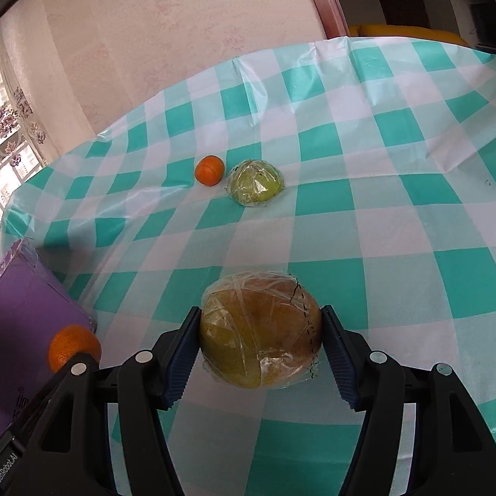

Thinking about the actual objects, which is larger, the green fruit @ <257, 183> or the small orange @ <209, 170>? green fruit
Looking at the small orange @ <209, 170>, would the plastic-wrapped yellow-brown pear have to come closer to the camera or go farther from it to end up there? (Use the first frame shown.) farther
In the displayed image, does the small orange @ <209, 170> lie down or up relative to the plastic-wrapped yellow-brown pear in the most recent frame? up
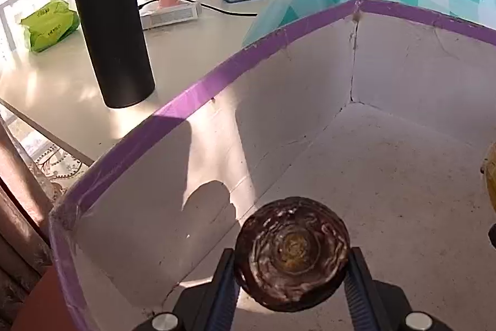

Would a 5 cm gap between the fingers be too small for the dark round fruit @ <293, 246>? No
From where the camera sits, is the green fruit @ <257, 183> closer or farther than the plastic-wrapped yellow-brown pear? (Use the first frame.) farther
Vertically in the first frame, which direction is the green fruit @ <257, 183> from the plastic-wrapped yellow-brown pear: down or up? up
